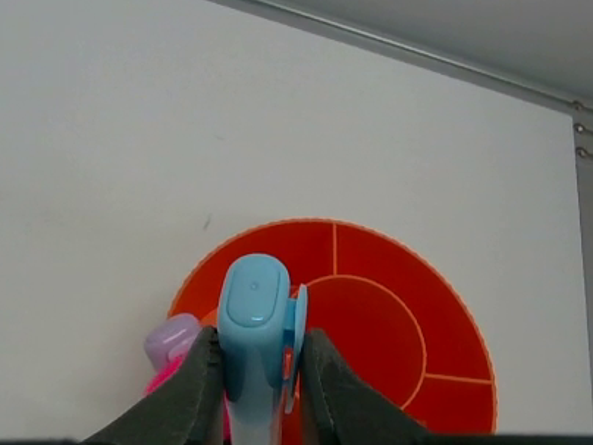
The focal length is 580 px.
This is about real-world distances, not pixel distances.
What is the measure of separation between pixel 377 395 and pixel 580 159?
1.581 ft

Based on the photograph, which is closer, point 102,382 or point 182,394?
point 182,394

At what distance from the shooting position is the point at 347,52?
19.54 inches

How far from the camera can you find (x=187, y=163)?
399 millimetres

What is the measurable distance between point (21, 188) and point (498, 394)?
1.070ft

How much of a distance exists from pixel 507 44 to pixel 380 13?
0.390 feet

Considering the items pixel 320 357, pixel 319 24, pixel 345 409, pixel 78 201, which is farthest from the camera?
pixel 319 24

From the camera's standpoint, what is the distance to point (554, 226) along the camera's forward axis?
44.1cm

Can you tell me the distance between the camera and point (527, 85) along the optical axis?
54.9 cm

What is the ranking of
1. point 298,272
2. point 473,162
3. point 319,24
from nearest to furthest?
point 298,272, point 473,162, point 319,24

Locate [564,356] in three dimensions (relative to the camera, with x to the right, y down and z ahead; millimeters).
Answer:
(177, 88, 383)

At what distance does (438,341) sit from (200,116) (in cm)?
24.3

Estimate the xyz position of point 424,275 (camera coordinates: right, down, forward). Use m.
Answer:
(0.062, 0.026, 0.283)

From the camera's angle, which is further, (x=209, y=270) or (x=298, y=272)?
(x=298, y=272)

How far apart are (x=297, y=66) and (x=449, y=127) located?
13.2 cm

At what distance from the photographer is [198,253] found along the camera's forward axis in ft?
1.194

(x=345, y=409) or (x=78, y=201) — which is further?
(x=78, y=201)

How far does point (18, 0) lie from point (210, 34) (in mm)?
151

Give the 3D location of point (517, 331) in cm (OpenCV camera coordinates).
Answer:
(14.6, 7.2, 38.5)

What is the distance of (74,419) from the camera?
0.966ft

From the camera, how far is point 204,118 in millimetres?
424

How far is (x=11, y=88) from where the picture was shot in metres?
0.400

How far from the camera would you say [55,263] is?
0.339m
